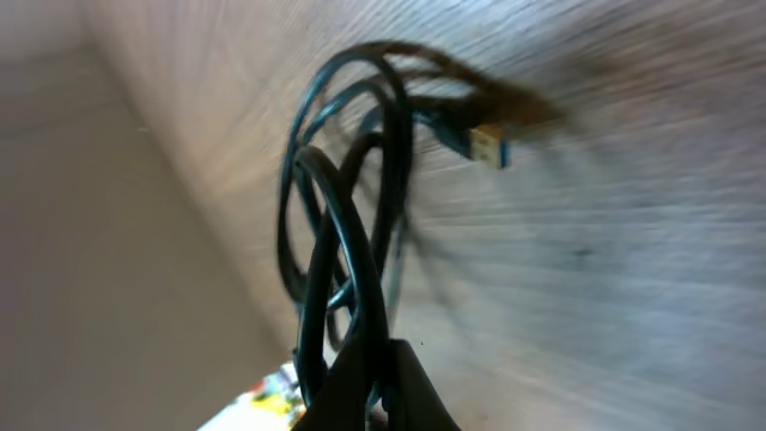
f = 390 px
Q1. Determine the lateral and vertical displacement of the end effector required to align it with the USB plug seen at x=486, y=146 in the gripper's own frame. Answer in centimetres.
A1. It's 3.6cm to the right and 3.7cm up in the gripper's frame.

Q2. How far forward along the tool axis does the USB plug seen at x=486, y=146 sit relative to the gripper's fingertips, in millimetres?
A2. Around 58mm to go.

